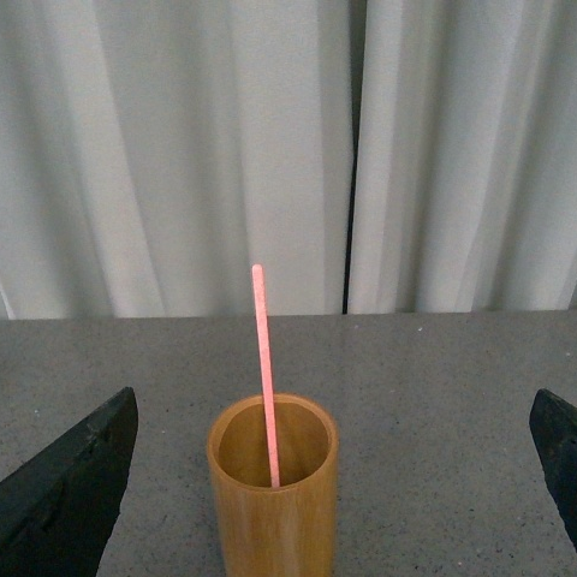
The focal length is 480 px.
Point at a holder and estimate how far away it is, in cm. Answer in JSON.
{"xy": [269, 518], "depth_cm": 26.6}
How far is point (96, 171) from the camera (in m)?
0.553
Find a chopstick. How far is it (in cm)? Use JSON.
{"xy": [265, 374], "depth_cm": 31.1}
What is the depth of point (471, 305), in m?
0.660
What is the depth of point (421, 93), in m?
0.526
